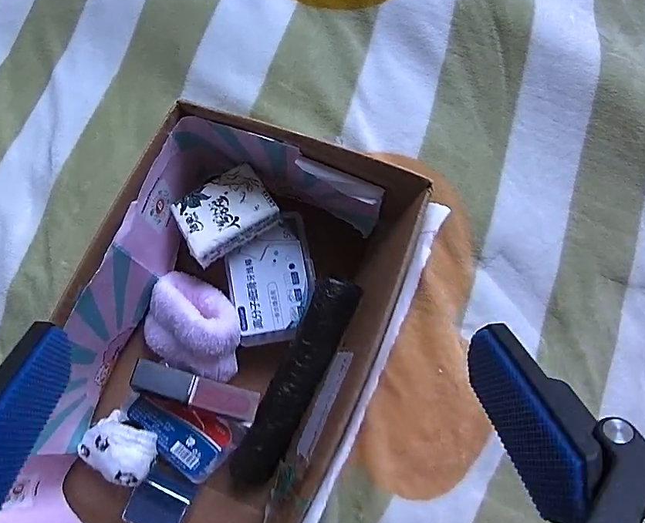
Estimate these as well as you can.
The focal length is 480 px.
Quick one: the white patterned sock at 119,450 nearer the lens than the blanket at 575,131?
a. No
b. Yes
b. Yes
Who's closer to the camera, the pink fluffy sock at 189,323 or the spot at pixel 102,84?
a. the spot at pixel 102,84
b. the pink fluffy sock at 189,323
b. the pink fluffy sock at 189,323
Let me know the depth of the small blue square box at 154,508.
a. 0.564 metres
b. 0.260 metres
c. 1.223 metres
b. 0.260 metres
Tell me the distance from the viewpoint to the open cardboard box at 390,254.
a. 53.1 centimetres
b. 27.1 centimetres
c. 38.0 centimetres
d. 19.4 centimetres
b. 27.1 centimetres
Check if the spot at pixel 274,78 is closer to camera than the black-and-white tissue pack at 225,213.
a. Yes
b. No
b. No
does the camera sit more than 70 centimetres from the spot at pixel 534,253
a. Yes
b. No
b. No
